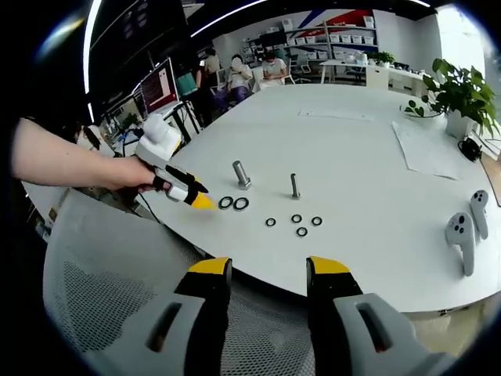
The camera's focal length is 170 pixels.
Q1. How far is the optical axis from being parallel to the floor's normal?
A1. approx. 48 deg

